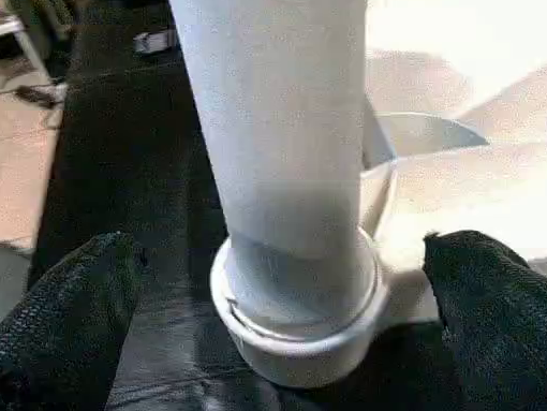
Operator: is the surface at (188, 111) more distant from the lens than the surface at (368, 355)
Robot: yes
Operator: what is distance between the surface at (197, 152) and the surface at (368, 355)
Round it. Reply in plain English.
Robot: I'd say 17 centimeters.
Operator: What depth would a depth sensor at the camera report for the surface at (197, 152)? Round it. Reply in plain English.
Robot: Around 29 centimeters.
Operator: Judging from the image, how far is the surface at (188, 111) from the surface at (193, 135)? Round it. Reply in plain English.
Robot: Somewhere around 3 centimeters.
